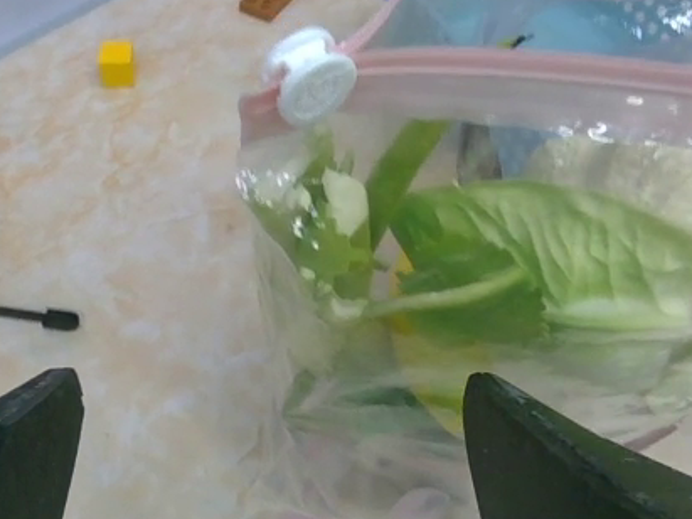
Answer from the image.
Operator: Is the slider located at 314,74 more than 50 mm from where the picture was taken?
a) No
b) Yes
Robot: b)
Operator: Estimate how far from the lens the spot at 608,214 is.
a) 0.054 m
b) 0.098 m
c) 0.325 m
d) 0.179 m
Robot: d)
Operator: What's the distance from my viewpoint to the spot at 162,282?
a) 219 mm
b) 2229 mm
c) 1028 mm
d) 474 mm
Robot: d)
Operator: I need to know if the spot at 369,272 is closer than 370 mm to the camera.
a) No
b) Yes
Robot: b)
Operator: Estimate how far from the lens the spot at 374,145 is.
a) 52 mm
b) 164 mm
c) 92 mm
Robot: b)
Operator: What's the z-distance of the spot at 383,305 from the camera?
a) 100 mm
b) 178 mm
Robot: b)
